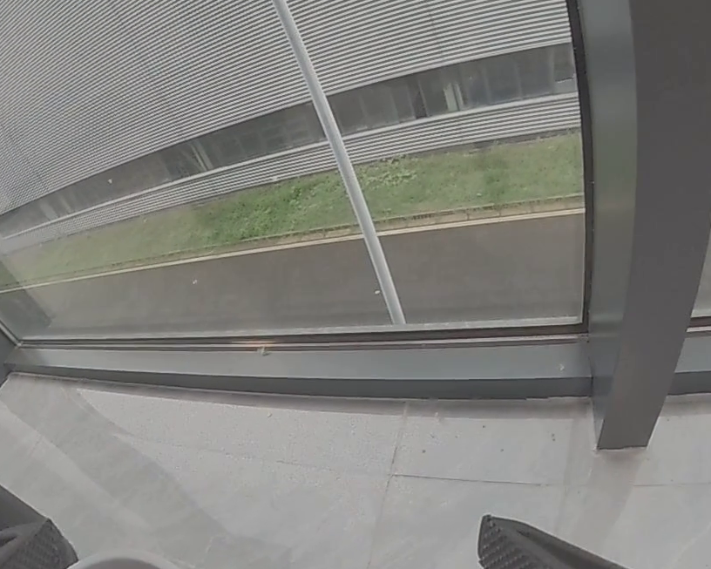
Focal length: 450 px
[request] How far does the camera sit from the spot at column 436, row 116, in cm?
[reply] Approximately 47.4 centimeters.
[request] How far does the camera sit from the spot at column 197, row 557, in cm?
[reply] Approximately 55.2 centimeters.
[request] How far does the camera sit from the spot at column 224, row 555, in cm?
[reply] Approximately 54.7 centimeters.
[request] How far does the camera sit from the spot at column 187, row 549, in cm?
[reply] Approximately 56.4 centimeters.
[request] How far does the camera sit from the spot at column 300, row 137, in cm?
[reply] Approximately 52.3 centimeters.
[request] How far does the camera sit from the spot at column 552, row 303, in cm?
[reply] Approximately 60.3 centimeters.
